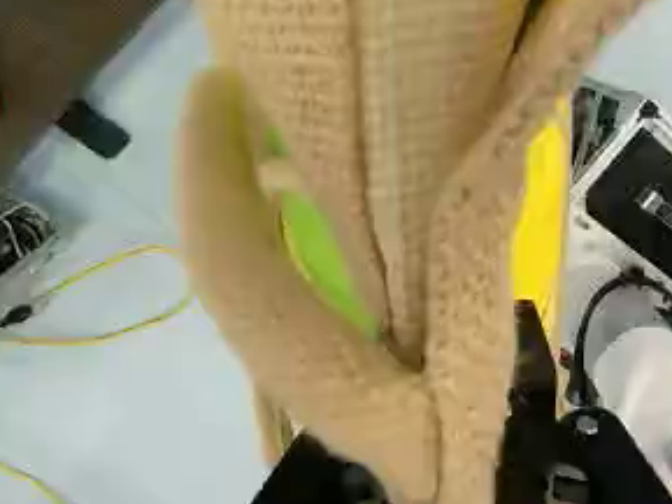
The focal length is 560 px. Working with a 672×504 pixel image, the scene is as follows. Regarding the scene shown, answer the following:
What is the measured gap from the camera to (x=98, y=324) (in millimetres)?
1499

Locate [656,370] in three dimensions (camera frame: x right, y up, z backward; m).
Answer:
(0.343, -0.132, -0.560)

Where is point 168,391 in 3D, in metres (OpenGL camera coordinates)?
(-0.416, -0.351, -1.609)

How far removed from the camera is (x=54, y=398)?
164.1cm

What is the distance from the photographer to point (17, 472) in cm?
175.0

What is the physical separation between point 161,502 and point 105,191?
37.42 inches

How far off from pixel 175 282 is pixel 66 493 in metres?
0.753

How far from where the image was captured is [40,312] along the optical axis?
149.2cm

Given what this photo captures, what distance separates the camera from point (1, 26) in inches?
24.23

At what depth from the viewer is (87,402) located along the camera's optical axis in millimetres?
1642

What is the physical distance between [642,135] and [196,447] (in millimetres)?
1437

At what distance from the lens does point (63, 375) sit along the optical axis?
160.5cm

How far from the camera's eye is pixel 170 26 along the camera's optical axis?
114.6 cm

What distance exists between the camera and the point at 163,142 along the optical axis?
1248 mm

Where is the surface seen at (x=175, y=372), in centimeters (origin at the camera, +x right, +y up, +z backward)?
(-39.4, -29.9, -158.0)

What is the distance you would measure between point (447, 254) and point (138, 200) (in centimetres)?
131.6

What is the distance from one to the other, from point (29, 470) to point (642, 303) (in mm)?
1683
